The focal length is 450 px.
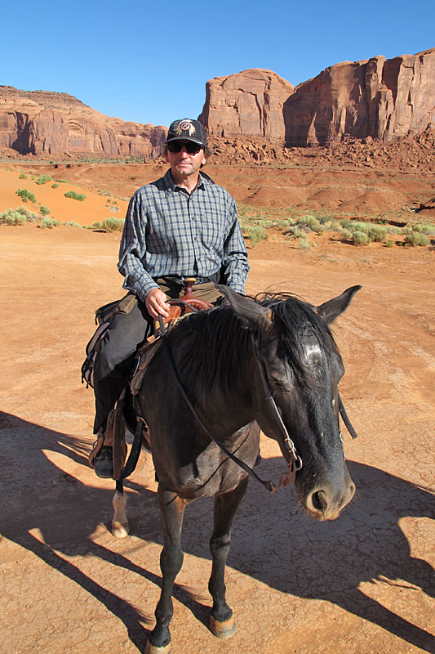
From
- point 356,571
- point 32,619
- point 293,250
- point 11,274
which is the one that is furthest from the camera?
point 293,250

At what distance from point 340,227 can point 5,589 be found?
28.5m

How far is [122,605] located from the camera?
118 inches

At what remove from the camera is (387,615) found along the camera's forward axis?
2969 millimetres

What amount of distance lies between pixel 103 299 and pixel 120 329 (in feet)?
27.2

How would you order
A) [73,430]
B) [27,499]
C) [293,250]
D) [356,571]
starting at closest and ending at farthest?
[356,571] < [27,499] < [73,430] < [293,250]

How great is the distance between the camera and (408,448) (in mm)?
5141

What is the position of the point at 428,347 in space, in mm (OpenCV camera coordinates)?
(3935, 372, 8453)

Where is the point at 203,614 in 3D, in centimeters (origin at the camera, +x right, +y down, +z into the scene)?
(-9, 187, 295)

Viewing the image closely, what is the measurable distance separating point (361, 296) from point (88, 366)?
10.00 m

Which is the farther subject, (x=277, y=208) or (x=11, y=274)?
(x=277, y=208)

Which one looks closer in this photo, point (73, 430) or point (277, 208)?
point (73, 430)

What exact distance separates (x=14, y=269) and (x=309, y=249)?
12195 mm

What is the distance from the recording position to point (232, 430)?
2.28 metres

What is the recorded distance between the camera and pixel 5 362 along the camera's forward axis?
7262mm

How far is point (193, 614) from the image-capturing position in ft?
9.71

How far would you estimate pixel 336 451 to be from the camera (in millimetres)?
1716

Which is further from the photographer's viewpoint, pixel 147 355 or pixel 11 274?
pixel 11 274

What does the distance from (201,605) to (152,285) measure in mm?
2148

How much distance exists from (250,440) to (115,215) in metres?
30.5

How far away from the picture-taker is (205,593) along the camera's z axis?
312cm

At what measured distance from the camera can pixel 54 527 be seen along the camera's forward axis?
3713 millimetres

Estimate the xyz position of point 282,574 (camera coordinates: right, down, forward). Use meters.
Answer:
(0.47, 1.78, 3.28)
